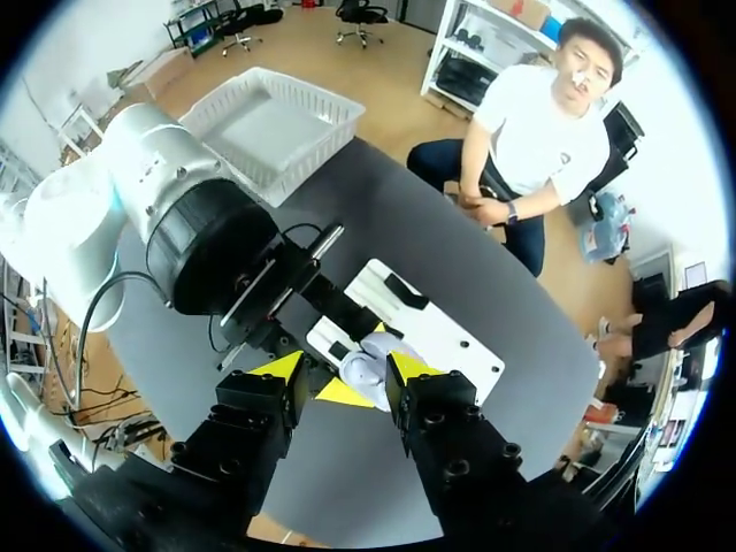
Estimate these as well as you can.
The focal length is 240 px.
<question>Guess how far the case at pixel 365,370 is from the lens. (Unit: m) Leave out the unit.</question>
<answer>0.142</answer>
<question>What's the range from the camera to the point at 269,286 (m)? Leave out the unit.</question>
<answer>0.147</answer>
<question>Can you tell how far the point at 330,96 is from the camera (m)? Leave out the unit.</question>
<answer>0.380</answer>
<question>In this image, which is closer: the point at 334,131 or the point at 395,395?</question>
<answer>point at 395,395</answer>
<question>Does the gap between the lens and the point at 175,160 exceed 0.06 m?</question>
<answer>yes</answer>
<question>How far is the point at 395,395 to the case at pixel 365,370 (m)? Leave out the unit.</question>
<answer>0.053</answer>
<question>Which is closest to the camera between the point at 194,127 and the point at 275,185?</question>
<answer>point at 275,185</answer>
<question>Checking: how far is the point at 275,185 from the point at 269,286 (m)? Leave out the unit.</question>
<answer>0.237</answer>
